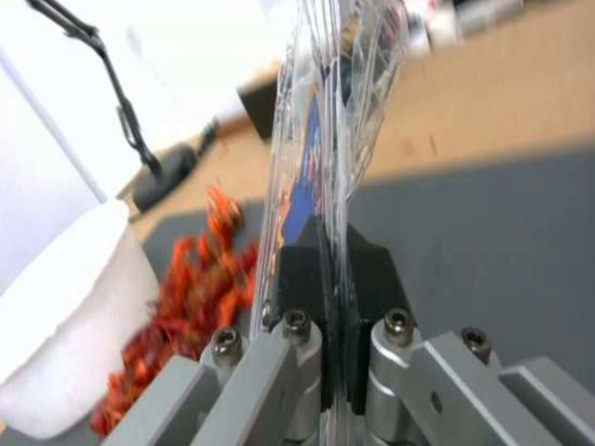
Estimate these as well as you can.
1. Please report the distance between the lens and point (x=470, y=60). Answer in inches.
19.2 in
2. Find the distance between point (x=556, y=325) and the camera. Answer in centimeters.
21.4 cm
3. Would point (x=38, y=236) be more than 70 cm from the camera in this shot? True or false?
true
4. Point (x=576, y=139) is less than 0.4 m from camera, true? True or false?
true
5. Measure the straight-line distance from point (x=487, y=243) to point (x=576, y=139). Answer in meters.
0.116 m
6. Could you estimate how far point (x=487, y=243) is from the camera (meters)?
0.277 m
